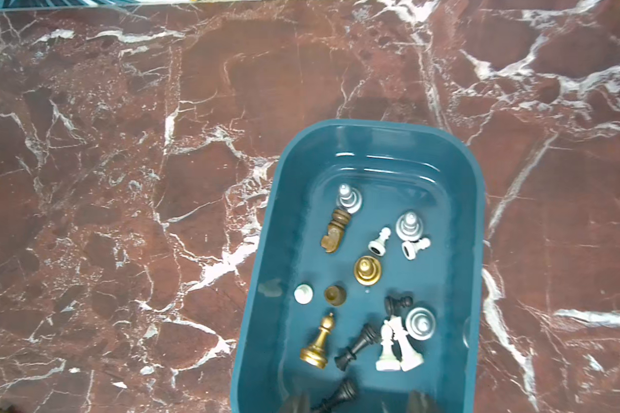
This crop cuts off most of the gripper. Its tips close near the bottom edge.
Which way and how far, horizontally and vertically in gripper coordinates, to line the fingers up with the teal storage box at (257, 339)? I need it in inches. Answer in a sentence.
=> It's 3.1 inches to the left and 4.3 inches down in the gripper's frame.
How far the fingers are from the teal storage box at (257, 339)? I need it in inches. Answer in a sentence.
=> It measures 7.5 inches.
